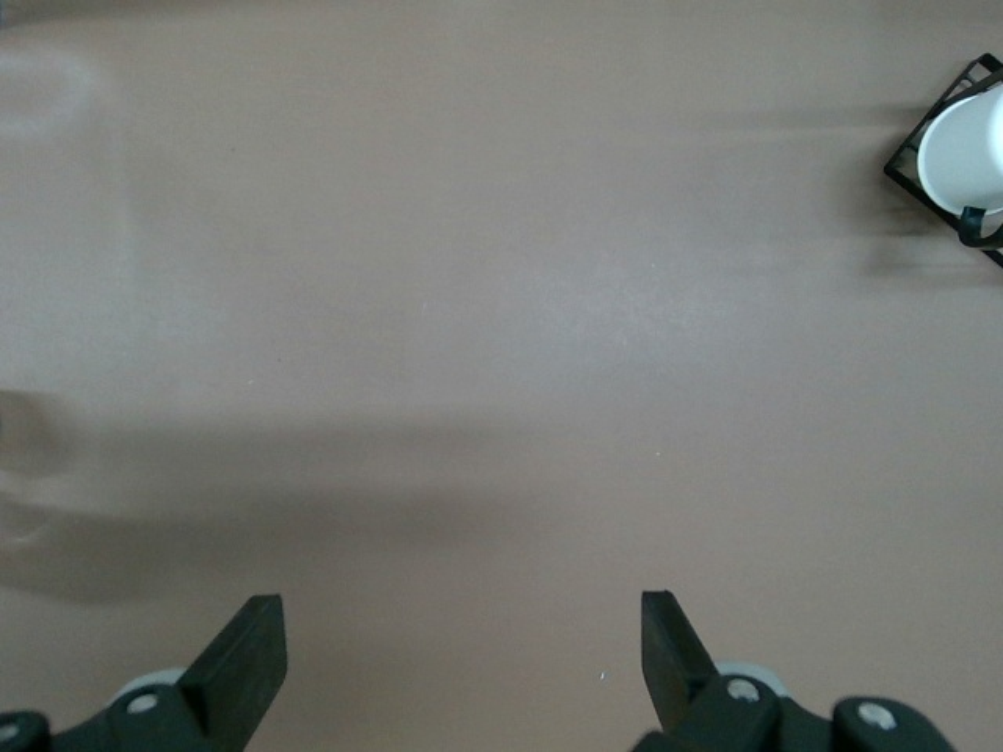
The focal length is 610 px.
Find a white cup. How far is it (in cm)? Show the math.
Location: (963, 140)
Edges: (960, 102), (960, 213)
Size in pixels = 213 - 102 = 111 px
True size ≈ 8.5 cm
Depth = focal length * true size / size in pixels = 610 * 8.5 / 111 = 46.7 cm
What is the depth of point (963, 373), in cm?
56.1
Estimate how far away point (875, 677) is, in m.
0.57
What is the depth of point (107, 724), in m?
0.10
